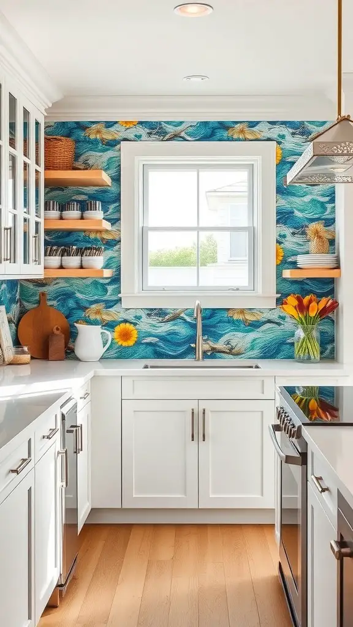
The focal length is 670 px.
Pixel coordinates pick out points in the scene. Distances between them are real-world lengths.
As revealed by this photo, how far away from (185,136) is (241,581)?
269 cm

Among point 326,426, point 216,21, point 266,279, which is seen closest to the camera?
point 326,426

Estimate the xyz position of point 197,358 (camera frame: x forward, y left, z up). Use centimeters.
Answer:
(426, -13, -29)

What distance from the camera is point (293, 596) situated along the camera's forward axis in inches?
97.3

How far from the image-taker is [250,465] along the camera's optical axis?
3850 mm

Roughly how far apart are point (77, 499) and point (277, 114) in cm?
266

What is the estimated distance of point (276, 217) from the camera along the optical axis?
434cm

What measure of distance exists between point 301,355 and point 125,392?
1110mm

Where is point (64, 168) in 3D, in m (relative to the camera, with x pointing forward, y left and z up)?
(4.13, 0.69, 0.90)

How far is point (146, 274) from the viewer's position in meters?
4.45

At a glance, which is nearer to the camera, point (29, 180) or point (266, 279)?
point (29, 180)

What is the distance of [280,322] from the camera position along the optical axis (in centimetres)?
436

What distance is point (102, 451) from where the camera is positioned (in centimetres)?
387

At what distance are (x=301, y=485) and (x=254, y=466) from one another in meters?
1.61

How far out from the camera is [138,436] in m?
3.87

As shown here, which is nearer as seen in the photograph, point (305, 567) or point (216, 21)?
point (305, 567)

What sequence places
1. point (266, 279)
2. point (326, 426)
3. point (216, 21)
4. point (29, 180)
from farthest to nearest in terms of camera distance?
point (266, 279)
point (29, 180)
point (216, 21)
point (326, 426)

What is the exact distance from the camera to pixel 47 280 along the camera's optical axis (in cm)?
435

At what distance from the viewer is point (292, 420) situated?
250cm

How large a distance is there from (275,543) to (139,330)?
5.13 ft

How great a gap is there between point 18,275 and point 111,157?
4.29ft

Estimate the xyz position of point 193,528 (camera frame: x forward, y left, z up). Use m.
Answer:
(3.88, -0.10, -1.25)
